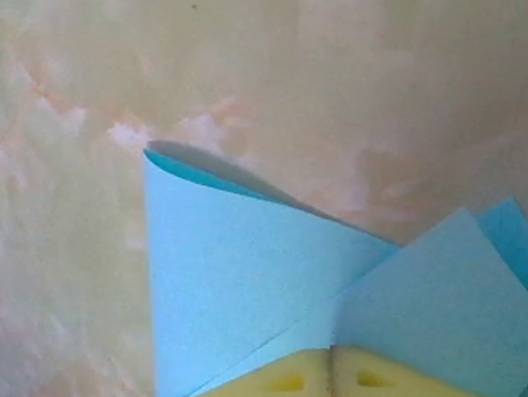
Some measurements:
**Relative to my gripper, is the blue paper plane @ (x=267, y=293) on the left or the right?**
Left

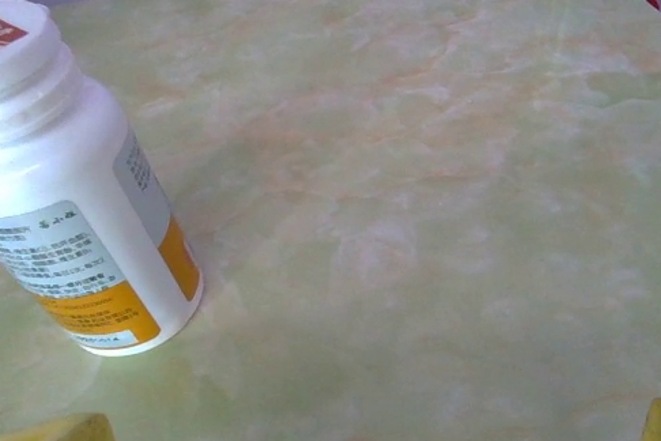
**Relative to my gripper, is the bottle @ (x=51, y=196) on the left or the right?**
Left

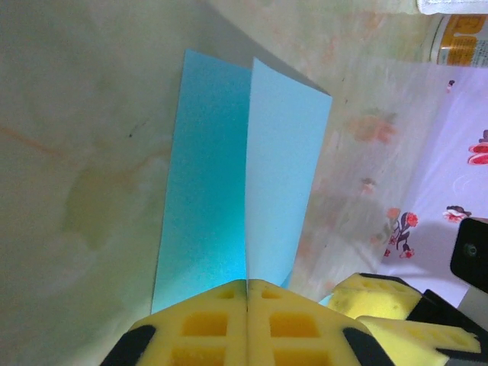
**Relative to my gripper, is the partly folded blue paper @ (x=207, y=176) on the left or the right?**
Left

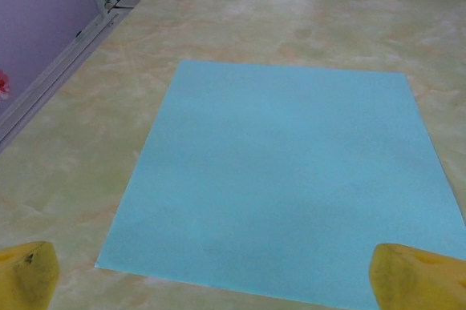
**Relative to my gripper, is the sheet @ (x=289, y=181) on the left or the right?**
Right

